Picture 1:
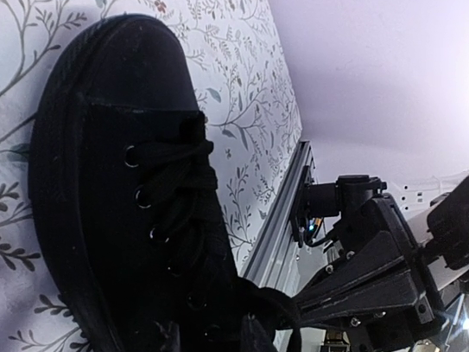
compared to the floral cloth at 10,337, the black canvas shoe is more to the right in this shot.
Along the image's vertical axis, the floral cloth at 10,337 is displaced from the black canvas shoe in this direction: down.
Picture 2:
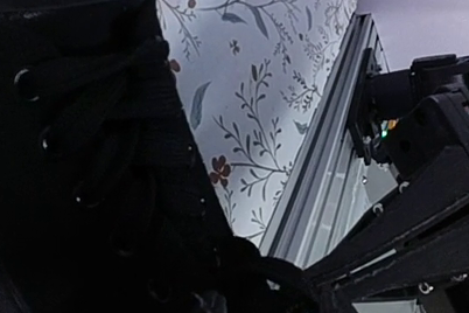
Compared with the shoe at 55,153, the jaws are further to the right in the image.
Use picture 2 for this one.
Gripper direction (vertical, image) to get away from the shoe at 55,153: down.
